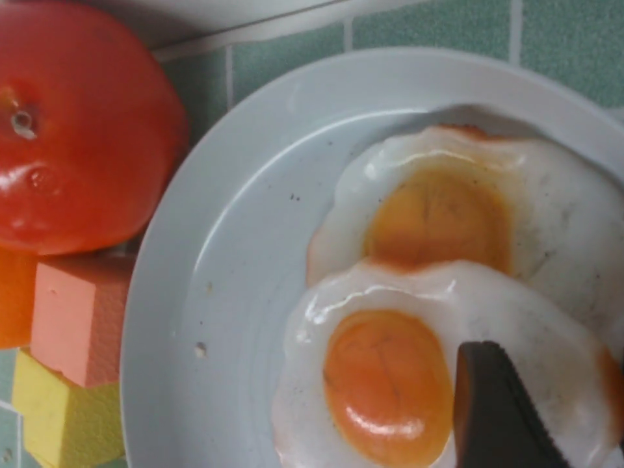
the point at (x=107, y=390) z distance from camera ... 22.3 cm
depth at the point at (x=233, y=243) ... 19.6 cm
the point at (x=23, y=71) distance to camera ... 16.2 cm
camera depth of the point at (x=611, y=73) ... 13.4 cm
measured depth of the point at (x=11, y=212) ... 17.0 cm
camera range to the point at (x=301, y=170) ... 17.4 cm
